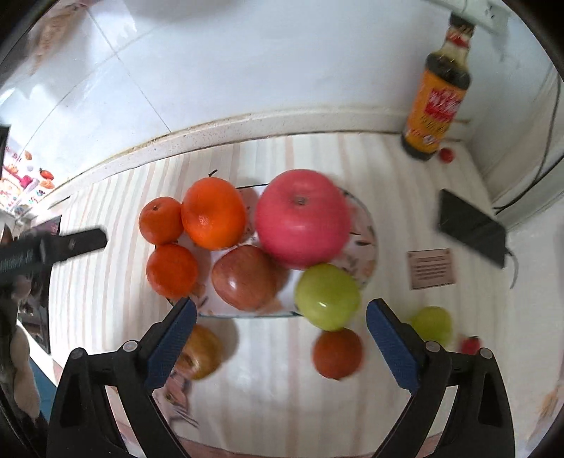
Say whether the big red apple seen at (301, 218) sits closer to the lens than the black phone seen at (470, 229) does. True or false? True.
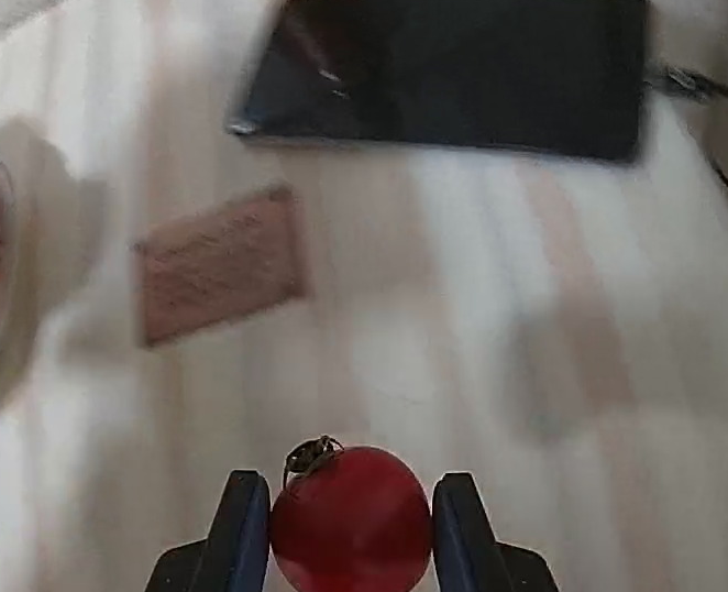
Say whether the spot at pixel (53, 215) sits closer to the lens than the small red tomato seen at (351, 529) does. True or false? False.
